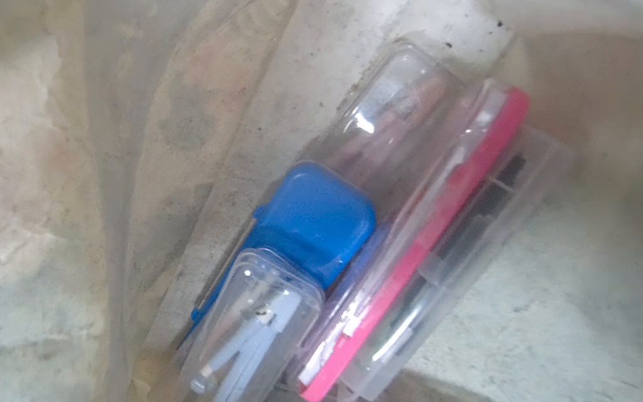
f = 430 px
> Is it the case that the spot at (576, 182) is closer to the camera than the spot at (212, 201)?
Yep
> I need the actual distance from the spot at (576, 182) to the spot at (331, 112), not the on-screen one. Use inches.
About 4.0 inches
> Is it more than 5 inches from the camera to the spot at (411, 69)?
Yep
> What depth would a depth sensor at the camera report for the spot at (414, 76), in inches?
About 8.8 inches
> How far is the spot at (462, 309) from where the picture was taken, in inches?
About 8.2 inches
